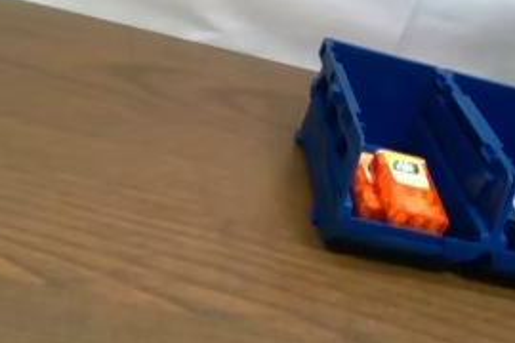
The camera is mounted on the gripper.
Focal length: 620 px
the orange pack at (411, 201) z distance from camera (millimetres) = 381
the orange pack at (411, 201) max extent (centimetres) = 6
